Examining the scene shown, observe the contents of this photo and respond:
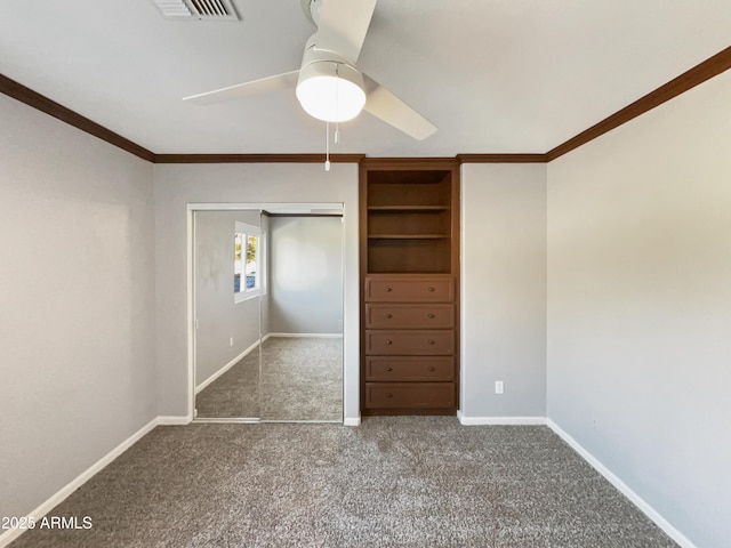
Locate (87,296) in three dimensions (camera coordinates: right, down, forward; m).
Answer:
(-1.94, 0.16, 2.25)

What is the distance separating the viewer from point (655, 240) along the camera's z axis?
1894 mm

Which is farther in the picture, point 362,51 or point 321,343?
point 321,343

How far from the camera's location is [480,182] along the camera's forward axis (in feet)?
9.73

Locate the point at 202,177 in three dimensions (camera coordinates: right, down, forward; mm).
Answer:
(-1505, -892, 2977)

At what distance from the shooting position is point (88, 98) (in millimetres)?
1924

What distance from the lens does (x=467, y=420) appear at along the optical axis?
9.74ft

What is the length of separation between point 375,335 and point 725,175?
2.46m

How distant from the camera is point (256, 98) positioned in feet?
6.24

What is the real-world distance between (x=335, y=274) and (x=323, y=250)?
0.28m

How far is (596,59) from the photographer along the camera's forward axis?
154 centimetres

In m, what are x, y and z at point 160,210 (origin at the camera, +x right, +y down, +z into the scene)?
(-1.90, -0.59, 2.98)

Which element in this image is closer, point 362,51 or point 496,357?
point 362,51

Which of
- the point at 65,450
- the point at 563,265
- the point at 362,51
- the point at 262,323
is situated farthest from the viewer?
the point at 262,323

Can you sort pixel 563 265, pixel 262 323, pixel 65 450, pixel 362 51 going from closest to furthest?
pixel 362 51 → pixel 65 450 → pixel 563 265 → pixel 262 323

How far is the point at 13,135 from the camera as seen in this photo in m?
1.77

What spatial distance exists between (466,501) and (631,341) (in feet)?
4.79

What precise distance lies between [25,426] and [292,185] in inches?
94.3

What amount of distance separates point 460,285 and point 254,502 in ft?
7.55

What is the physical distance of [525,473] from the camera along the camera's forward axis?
2.29 meters

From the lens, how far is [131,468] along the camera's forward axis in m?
2.33

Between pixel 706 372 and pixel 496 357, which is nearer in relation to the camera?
pixel 706 372

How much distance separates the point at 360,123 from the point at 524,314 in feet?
7.17
